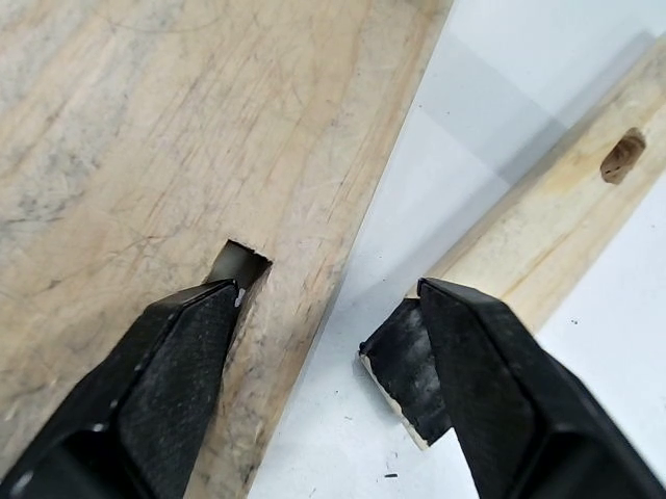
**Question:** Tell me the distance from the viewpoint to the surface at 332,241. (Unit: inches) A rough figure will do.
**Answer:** 4

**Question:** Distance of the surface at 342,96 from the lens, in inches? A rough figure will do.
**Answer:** 4

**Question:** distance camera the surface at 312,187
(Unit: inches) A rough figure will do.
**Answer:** 4

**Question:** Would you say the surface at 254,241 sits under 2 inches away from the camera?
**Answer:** nope

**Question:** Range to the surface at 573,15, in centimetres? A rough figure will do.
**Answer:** 15

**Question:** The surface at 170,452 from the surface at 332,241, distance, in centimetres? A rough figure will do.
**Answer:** 7

